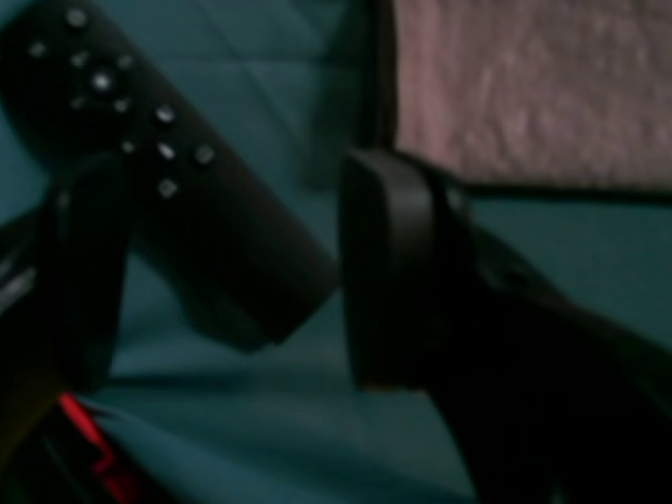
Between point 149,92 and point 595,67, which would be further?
point 595,67

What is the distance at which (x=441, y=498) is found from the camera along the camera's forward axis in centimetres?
22.8

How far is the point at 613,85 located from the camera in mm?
250

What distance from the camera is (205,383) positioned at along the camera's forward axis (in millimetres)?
207

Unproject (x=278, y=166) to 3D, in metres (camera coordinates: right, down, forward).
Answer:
(-0.023, -0.034, 0.216)

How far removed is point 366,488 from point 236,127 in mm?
150

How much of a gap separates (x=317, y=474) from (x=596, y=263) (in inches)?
5.65

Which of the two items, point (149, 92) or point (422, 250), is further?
point (149, 92)

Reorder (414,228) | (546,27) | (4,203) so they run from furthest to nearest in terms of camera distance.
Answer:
(546,27) → (4,203) → (414,228)

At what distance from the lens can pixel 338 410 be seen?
0.22 m

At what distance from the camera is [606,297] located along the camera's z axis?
9.79 inches

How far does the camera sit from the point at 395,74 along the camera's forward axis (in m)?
0.23

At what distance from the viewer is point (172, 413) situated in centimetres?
20.4

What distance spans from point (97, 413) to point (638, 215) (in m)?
0.23

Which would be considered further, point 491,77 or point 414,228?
point 491,77

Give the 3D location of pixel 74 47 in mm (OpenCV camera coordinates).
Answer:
(-93, -73, 184)

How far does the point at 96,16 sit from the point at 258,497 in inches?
7.25

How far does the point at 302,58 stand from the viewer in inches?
8.62

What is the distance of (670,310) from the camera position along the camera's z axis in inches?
10.06

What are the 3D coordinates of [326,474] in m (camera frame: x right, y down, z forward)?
(-0.005, 0.087, 0.219)

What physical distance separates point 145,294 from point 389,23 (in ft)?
0.48

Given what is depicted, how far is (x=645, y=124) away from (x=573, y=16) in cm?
5.4

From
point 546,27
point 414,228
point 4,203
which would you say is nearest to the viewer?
point 414,228
